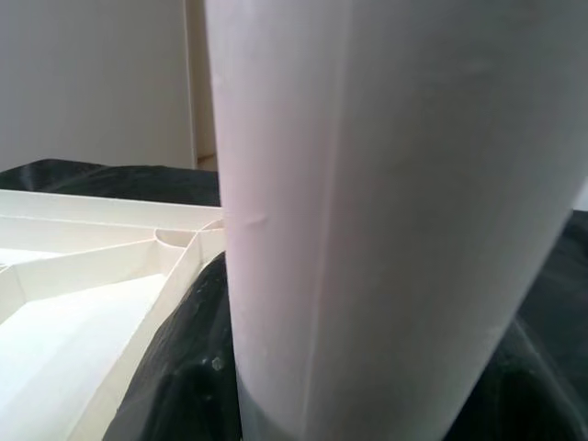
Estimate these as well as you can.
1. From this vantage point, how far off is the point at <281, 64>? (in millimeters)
46
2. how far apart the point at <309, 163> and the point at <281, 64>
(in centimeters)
1.3
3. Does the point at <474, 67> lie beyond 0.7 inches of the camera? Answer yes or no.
yes
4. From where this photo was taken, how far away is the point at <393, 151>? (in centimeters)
4.6
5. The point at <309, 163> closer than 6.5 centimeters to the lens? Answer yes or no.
yes
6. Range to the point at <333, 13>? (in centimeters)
4.1
